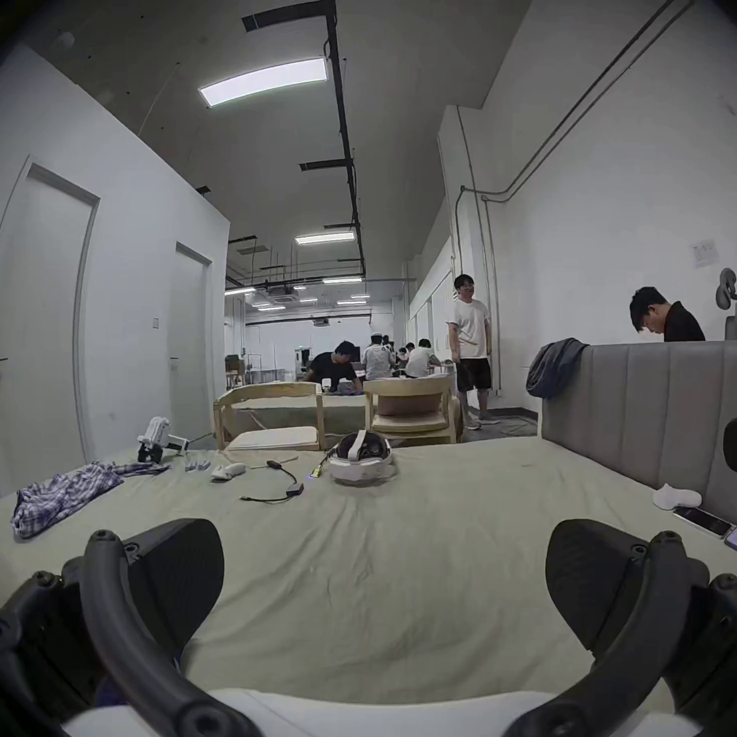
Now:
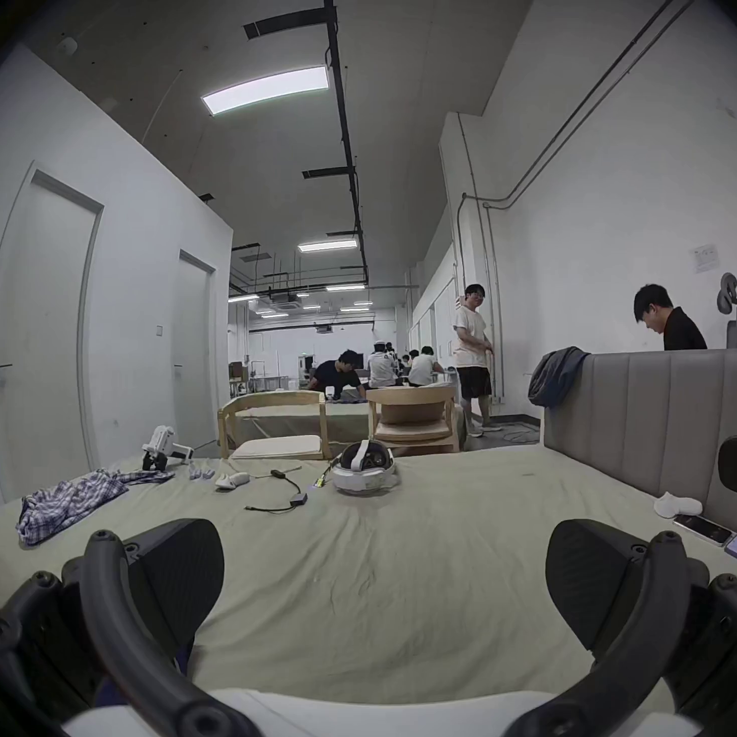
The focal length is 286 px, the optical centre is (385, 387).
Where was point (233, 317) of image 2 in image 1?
[229, 310]
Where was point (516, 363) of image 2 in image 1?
[514, 357]
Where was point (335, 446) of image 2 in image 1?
[331, 438]
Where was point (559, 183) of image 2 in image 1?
[558, 178]
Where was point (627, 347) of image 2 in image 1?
[625, 341]
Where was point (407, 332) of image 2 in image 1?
[404, 325]
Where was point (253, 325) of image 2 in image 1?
[249, 318]
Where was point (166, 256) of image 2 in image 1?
[163, 249]
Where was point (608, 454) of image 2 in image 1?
[607, 446]
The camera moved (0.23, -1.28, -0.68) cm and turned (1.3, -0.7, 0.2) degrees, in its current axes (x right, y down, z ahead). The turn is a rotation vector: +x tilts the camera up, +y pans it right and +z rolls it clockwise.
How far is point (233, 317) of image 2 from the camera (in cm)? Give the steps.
Match in image 1: (229, 310)
Lens distortion: too large to triangulate
Depth: about 713.8 cm
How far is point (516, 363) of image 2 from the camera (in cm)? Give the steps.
Match in image 1: (514, 357)
Lens distortion: too large to triangulate
Depth: about 378.3 cm
